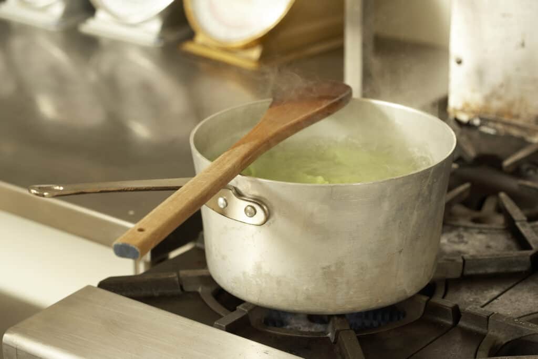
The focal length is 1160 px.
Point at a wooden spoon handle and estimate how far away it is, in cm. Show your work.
Position in the image: (182, 204)
Opposite edges: (116, 255), (251, 144)
Apparent span = √((251 − 116)² + (255 − 144)²) = 175 px
Actual span ≈ 15.6 cm
Depth = focal length × actual span / apparent span = 1160 × 15.6 / 175 = 103.4 cm
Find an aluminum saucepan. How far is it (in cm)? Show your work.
Position in the image: (317, 218)
Opposite edges: (33, 193), (440, 215)
Apparent span = √((440 − 33)² + (215 − 193)²) = 408 px
Actual span ≈ 40.9 cm
Depth = focal length × actual span / apparent span = 1160 × 40.9 / 408 = 116.3 cm
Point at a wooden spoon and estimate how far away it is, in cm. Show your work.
Position in the image: (234, 161)
Opposite edges: (116, 253), (338, 82)
Apparent span = √((338 − 116)² + (253 − 82)²) = 280 px
Actual span ≈ 27.2 cm
Depth = focal length × actual span / apparent span = 1160 × 27.2 / 280 = 112.7 cm
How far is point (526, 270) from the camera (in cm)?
133.9
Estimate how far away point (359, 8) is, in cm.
166.5
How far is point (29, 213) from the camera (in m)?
1.553
